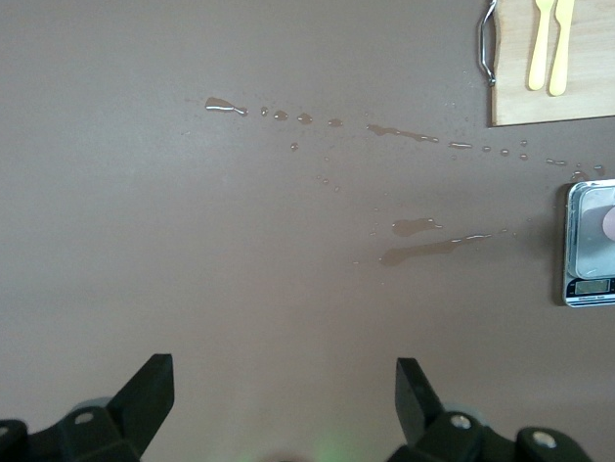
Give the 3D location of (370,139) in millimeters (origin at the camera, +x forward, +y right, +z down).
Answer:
(580, 96, -140)

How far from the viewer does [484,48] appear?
21.60 inches

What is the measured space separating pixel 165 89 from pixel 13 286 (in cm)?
41.6

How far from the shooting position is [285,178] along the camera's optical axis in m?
0.593

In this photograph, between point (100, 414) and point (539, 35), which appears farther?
point (539, 35)

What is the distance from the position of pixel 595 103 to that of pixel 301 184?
0.450 meters

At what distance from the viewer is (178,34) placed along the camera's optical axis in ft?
1.812

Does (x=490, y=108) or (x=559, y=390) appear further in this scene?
(x=559, y=390)

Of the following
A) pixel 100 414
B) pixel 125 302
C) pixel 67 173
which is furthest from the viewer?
pixel 125 302

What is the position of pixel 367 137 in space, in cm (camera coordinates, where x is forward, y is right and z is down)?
(58.0, 9.1, -14.2)

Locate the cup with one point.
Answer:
(612,221)

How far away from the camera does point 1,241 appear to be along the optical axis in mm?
612

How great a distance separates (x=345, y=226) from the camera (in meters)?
0.607

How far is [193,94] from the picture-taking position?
1.866ft

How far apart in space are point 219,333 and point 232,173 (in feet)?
0.886

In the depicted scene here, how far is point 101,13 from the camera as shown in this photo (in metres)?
0.547

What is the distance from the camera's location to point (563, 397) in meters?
0.663

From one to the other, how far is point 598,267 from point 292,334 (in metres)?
0.493
